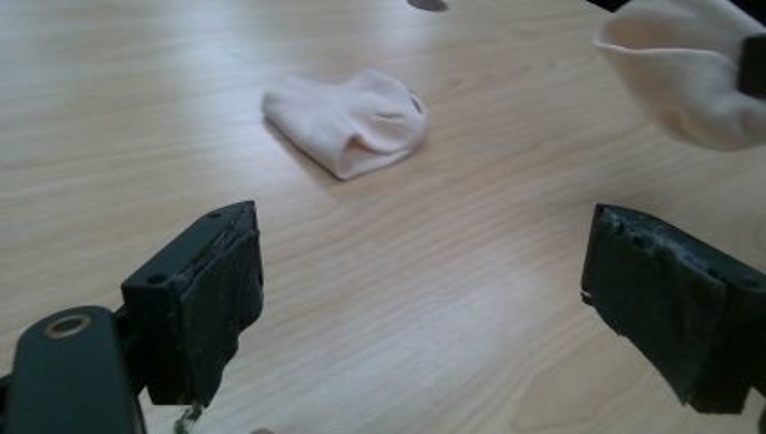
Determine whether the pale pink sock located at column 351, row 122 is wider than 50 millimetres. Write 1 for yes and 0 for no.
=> 1
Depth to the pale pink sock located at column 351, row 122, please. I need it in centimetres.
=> 23.7 centimetres
